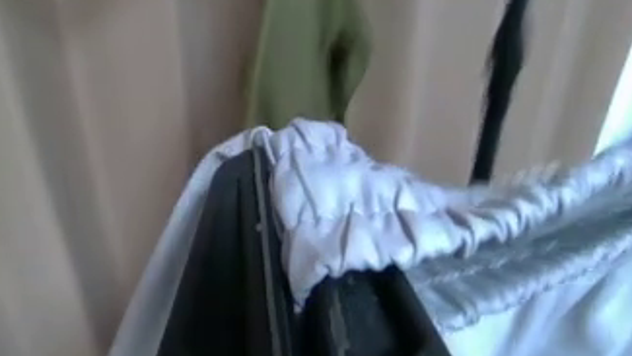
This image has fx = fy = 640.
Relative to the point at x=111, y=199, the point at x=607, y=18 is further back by 453 millimeters.
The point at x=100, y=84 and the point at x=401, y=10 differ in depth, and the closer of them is the point at x=100, y=84.
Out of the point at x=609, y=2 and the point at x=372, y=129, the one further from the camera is the point at x=609, y=2.
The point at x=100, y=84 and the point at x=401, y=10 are 397 millimeters apart.
